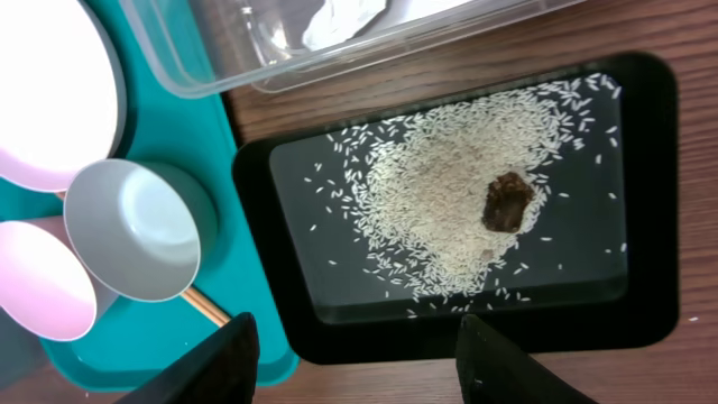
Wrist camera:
The brown scrap at pixel (507,201) is on the left or the right of the end effector? Reply in plain English. Answer: I'm going with right.
left shift needed to align gripper with the black tray at pixel (656,281)? Answer: no
